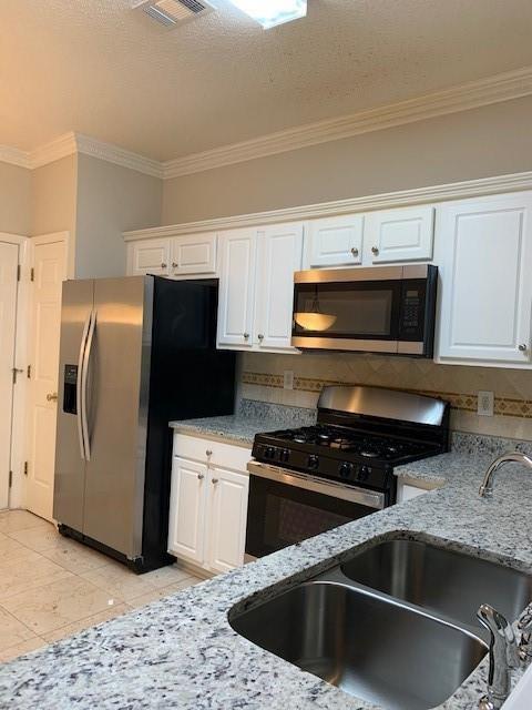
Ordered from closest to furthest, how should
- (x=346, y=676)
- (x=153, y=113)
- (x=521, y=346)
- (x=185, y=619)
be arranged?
(x=185, y=619) < (x=346, y=676) < (x=521, y=346) < (x=153, y=113)

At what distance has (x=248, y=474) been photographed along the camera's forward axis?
9.62ft

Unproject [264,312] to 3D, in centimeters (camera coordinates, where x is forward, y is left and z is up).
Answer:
(320, 1, 25)

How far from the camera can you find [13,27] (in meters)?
2.45

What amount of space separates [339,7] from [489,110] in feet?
3.33

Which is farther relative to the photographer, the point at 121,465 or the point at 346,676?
the point at 121,465

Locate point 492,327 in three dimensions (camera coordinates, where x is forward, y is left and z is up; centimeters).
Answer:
(237, -98, 12)

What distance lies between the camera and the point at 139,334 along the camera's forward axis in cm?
313

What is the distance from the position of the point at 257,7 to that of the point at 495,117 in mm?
1326

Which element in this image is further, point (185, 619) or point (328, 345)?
point (328, 345)

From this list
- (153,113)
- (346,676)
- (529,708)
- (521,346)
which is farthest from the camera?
(153,113)

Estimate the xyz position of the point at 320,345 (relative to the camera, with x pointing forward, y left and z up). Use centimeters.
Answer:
(282, -28, 5)

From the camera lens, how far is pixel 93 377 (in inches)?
134

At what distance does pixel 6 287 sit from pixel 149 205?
1.25m

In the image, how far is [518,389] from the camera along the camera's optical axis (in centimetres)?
262

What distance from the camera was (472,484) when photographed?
2107mm

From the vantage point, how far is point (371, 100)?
3006mm

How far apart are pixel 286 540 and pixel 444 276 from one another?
146 cm

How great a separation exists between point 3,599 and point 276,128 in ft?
10.2

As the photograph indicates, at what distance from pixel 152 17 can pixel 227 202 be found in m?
1.68

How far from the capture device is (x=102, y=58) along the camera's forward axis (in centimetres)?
269

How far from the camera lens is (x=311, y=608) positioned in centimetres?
118
